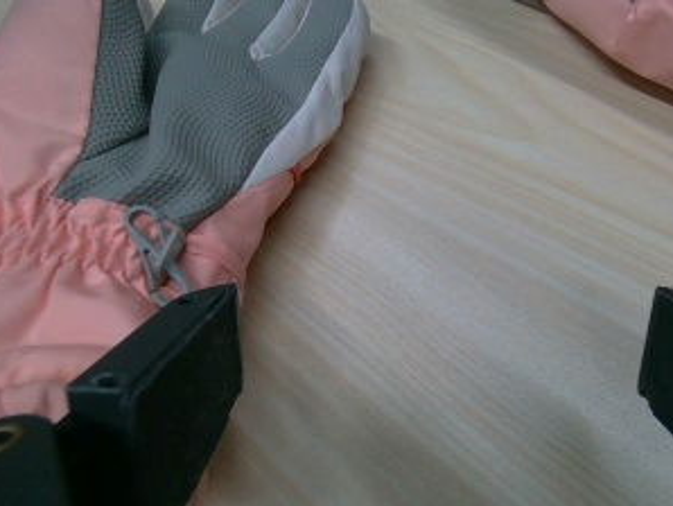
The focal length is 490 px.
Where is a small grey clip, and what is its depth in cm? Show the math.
Location: (159, 256)
Edges: (140, 259), (184, 242)
Size in the image = √((184 − 140)² + (259 − 242)²) = 47 px
Real size ≈ 1.1 cm
Depth = focal length × real size / size in the image = 490 × 1.1 / 47 = 11.5 cm
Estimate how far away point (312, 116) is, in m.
0.158
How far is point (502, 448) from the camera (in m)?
0.120
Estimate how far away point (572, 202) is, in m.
0.155
